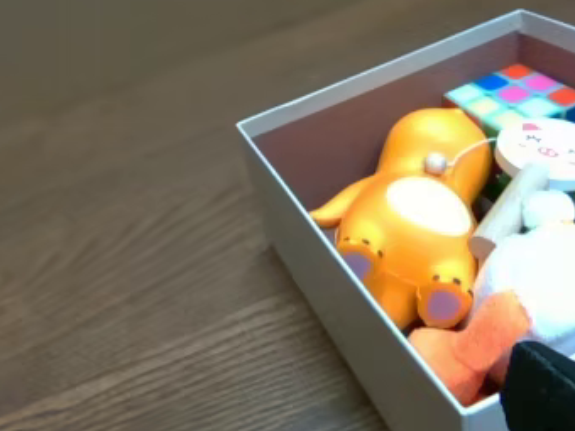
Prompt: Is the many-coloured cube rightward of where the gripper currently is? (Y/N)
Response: Y.

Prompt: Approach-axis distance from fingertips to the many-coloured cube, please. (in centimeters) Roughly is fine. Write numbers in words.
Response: Twenty-three centimetres.

